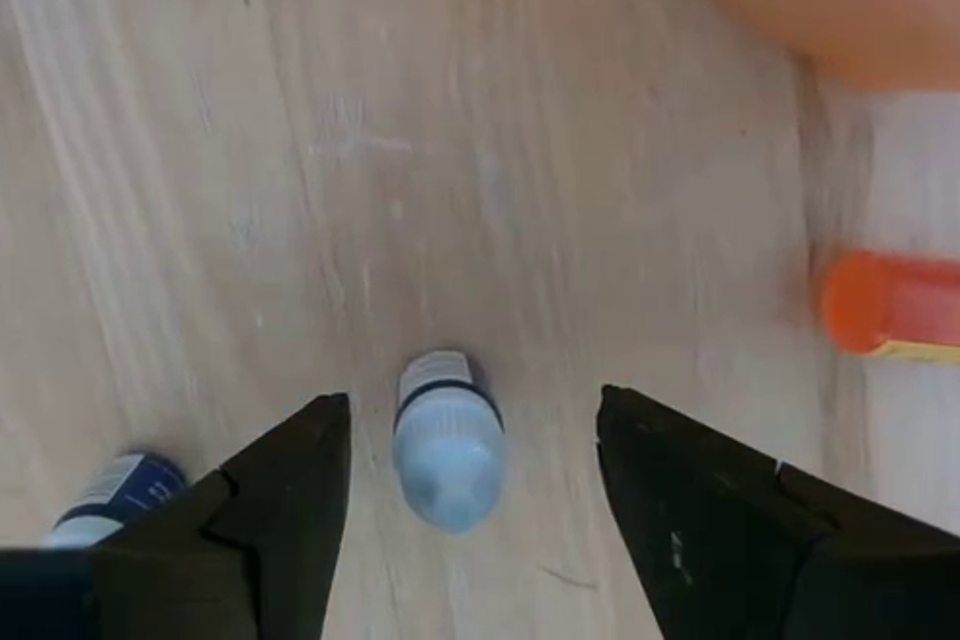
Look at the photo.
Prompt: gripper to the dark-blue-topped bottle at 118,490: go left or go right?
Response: Left for the dark-blue-topped bottle at 118,490.

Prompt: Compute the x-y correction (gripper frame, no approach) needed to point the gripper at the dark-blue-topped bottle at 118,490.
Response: It's 6.7cm left and 2.2cm down.

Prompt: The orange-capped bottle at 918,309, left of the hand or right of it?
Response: Going by the photo, right.

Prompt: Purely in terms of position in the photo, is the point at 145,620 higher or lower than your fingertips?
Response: In the photo, the point at 145,620 appears lower than the fingertips.

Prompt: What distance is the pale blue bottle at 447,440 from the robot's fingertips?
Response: It measures 1.2cm.

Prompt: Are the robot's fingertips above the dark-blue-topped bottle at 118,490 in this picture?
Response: Yes.

